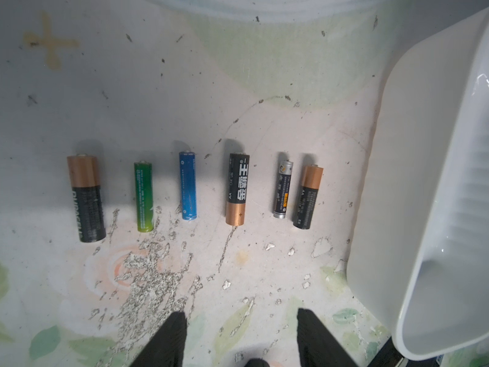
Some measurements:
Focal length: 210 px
my fingertips and the box located at (449, 191), less than 6.8 inches apart?
No
